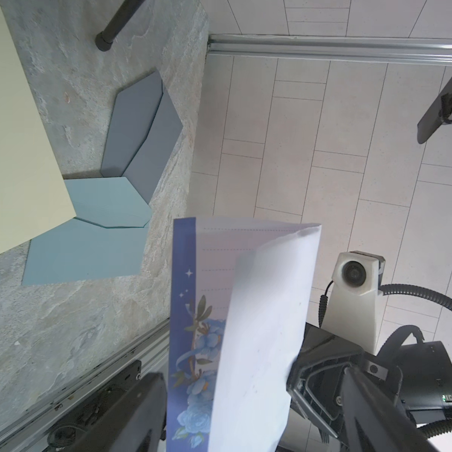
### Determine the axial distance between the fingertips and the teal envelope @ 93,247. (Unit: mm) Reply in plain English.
For the fingertips to be even with the teal envelope @ 93,247, the arm must advance 295 millimetres.

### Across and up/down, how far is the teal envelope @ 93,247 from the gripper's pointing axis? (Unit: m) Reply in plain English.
The alignment correction needed for the teal envelope @ 93,247 in gripper coordinates is 0.260 metres to the left and 0.108 metres down.

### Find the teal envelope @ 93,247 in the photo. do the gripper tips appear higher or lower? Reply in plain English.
The gripper tips are lower in the photo.

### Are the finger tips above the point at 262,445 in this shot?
Yes.

